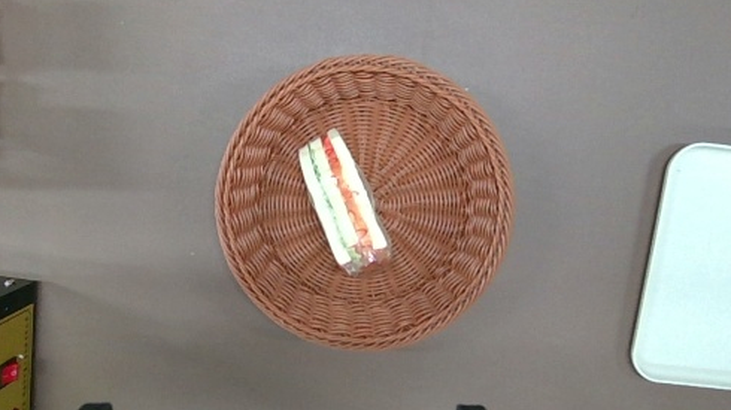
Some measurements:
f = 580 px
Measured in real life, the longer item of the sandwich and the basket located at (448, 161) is the basket.
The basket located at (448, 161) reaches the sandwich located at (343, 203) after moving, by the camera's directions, 11 cm left, 5 cm down and 8 cm back.
